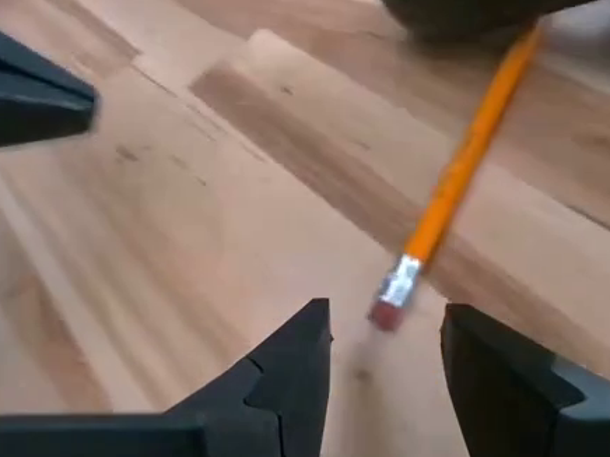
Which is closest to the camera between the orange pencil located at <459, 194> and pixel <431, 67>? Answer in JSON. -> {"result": "orange pencil located at <459, 194>"}
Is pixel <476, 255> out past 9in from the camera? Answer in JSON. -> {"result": false}
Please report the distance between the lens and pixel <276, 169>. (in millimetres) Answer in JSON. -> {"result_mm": 163}
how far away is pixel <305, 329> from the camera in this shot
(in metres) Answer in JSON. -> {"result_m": 0.086}
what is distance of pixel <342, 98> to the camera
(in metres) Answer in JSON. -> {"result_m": 0.172}
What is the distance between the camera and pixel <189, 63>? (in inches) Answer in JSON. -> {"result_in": 8.3}
